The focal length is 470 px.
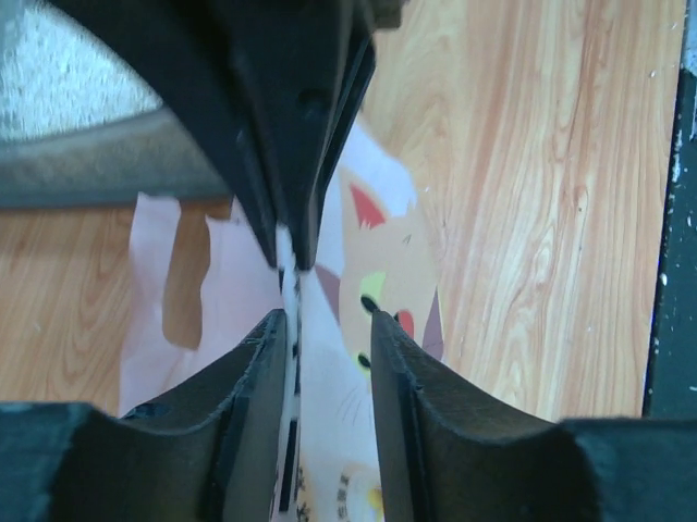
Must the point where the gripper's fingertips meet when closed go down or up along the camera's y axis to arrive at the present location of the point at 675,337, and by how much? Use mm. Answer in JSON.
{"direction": "down", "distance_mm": 31}

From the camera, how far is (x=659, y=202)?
1.079ft

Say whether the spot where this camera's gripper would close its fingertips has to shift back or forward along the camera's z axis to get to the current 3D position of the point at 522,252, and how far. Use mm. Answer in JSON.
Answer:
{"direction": "forward", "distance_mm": 176}

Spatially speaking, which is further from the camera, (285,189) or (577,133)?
(577,133)

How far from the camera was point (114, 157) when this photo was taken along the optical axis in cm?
25.2

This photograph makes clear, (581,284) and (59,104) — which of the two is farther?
(59,104)

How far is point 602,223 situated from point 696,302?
0.077m

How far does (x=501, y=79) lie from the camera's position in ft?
1.157

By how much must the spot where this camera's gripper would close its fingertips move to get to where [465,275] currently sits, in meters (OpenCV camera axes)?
(0.086, -0.009, 0.174)

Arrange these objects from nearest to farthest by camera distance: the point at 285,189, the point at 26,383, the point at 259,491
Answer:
the point at 259,491 < the point at 285,189 < the point at 26,383

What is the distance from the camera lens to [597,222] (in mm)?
328

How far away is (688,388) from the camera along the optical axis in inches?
11.84

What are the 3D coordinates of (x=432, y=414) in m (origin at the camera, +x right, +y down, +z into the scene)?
(0.013, 0.025, 0.075)

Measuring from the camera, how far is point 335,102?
0.105 meters

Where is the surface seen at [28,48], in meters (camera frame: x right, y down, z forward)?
(-0.256, -0.171, 0.366)

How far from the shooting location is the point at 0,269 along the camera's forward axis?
334mm

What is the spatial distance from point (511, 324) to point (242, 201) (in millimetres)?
233

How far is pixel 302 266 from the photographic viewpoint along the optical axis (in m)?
0.161

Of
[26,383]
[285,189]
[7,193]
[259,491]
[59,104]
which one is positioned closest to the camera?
[259,491]

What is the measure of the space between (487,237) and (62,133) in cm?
26.8

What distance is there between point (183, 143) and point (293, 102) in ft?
0.538

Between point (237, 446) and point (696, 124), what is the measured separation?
0.396 m

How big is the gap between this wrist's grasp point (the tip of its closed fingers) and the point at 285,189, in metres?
0.044

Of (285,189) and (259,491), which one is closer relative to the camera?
(259,491)

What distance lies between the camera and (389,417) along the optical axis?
0.102m

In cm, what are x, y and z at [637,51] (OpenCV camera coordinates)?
(21.3, -15.5, 35.3)

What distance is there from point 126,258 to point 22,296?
0.081 metres
